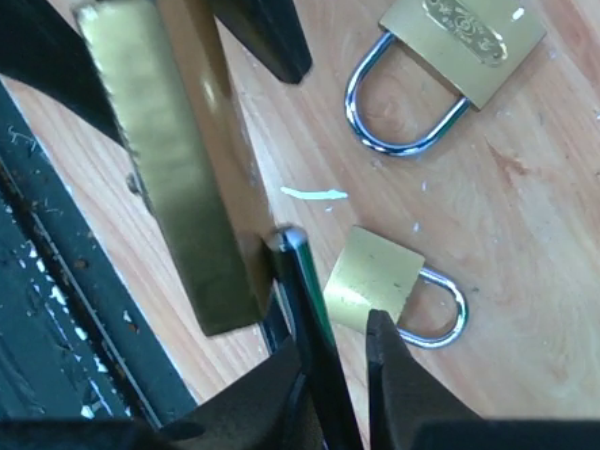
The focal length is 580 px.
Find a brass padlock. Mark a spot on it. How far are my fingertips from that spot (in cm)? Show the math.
Where the fingertips would meet: pixel (349, 321), depth ≈ 14.9 cm
Brass padlock: pixel (455, 18), depth ≈ 27.8 cm
Ahead = object depth - fingertip depth = 27.8 - 14.9 = 12.9 cm
Right of the fingertips ≈ 4.6 cm
Down from the fingertips ≈ -12.8 cm
Total distance = √(ahead² + right² + down²) = √(12.9² + 4.6² + (-12.8)²) = 18.7 cm
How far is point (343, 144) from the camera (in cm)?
29.8
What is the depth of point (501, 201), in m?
0.297
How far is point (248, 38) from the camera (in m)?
0.117
